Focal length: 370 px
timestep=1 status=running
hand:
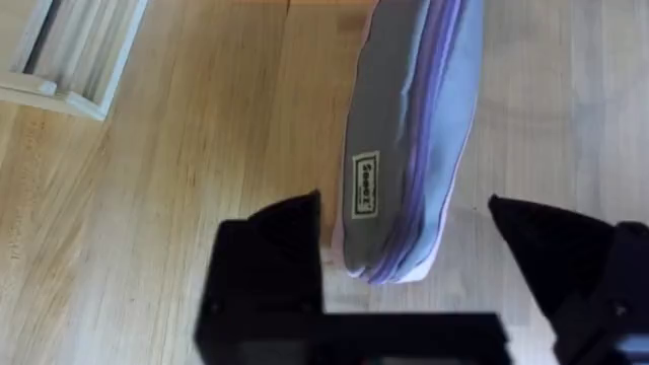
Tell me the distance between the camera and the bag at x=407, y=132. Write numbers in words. nineteen centimetres
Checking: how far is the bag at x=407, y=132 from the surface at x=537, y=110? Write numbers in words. fifteen centimetres
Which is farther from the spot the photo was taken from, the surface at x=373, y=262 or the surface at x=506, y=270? the surface at x=506, y=270
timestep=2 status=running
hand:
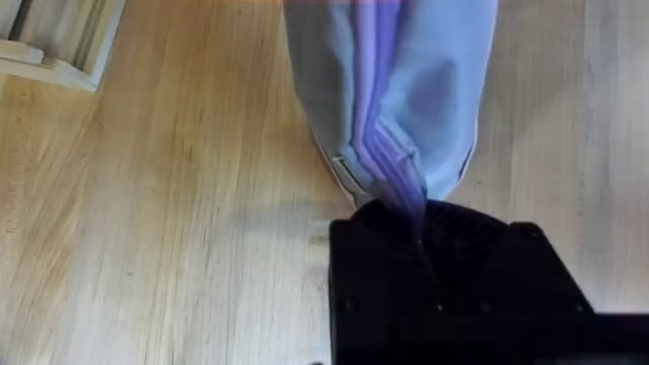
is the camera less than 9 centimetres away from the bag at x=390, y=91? no
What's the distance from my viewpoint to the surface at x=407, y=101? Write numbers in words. fifteen centimetres
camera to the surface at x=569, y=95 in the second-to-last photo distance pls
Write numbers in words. twenty-eight centimetres
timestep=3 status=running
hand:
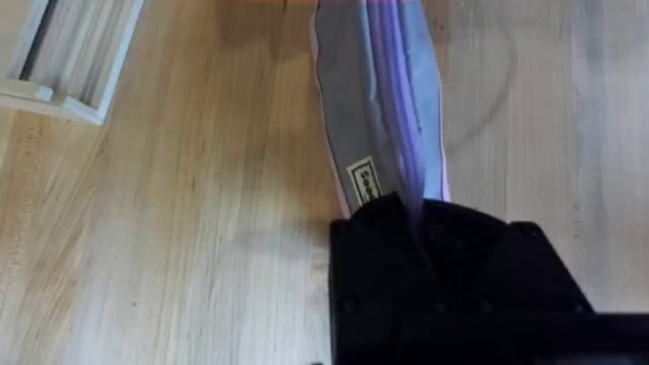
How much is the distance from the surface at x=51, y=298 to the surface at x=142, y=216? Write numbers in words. ten centimetres
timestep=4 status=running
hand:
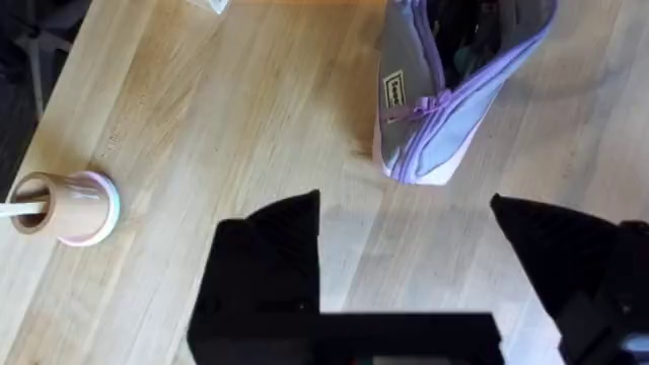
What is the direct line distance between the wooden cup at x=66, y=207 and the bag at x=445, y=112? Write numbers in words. thirty-four centimetres
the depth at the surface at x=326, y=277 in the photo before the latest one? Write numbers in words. twenty-seven centimetres
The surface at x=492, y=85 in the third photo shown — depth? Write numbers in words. twenty-nine centimetres
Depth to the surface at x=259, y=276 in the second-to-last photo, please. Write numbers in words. twenty-eight centimetres
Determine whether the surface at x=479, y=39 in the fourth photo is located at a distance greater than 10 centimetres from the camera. yes
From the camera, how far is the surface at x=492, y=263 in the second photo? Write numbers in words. twelve centimetres
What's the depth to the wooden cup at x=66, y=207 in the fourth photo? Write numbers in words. thirty-four centimetres
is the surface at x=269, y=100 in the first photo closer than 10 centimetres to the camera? no
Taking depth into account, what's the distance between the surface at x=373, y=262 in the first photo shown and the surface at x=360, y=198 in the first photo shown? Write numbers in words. four centimetres
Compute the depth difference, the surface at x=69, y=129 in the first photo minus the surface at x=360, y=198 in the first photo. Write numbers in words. ten centimetres
